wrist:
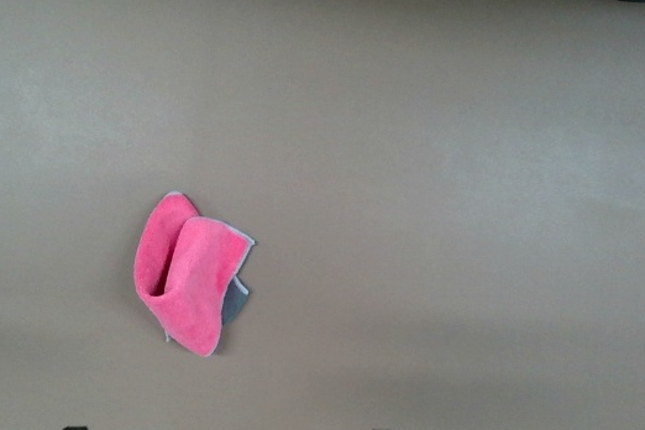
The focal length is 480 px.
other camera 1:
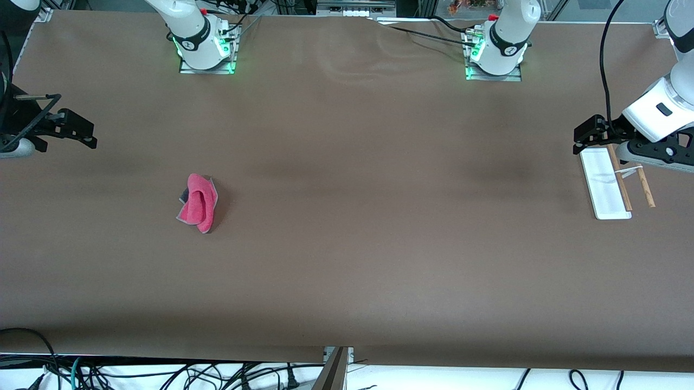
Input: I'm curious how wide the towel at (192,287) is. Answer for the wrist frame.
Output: Around 0.140m, I'd say.
